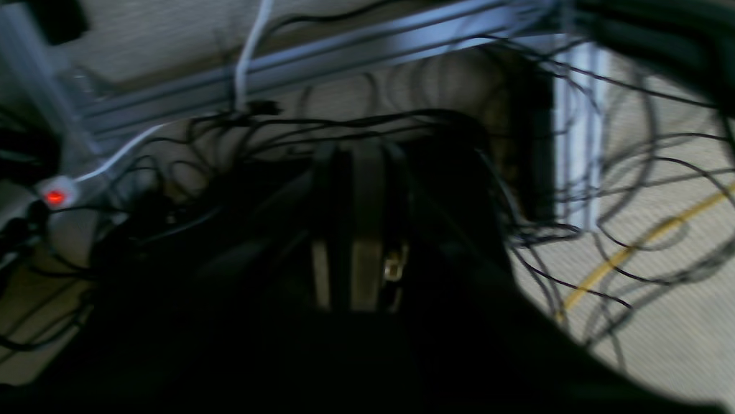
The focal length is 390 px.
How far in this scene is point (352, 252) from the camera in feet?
0.31

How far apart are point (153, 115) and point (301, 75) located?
7.20 inches

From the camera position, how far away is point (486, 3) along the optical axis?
349 millimetres

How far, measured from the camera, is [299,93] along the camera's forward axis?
1.374 ft

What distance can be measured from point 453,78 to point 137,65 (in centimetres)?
34.9

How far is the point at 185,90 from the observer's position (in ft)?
1.40

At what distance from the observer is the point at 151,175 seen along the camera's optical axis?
0.47m

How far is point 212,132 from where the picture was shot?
453mm

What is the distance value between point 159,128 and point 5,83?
17.0cm

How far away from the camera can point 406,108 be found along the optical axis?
0.42 m

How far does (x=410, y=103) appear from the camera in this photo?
0.41m

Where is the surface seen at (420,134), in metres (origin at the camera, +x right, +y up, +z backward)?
(0.058, 0.080, -0.432)

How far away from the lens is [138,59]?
420 mm

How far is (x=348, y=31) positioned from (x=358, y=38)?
0.46 inches

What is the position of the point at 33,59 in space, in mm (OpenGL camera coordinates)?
(-364, 161, -403)

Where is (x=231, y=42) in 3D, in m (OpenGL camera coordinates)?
(-0.142, 0.172, -0.396)

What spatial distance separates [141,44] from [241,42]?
0.384 ft

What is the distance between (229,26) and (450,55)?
225 millimetres
